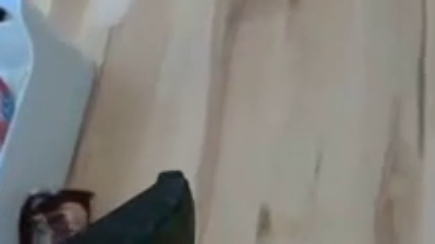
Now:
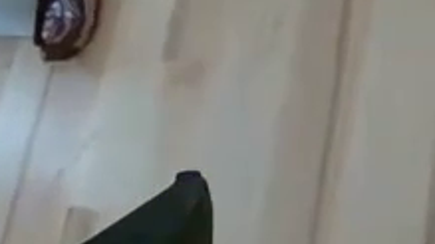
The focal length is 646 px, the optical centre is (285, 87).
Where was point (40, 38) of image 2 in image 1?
out of view
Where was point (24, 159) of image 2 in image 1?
out of view
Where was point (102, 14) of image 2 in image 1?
out of view
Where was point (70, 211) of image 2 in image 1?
out of view
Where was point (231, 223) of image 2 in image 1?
out of view
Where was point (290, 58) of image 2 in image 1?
out of view
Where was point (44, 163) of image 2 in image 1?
out of view
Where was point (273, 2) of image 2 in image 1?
out of view
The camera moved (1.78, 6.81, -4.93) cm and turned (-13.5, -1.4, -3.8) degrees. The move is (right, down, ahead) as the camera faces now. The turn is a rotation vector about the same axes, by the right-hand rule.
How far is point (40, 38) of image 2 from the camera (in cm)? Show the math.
Match in image 1: out of view, so can't triangulate
Depth by eye ≈ 41.7 cm
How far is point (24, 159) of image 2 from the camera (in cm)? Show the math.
Match in image 1: out of view, so can't triangulate
Depth by eye ≈ 42.1 cm
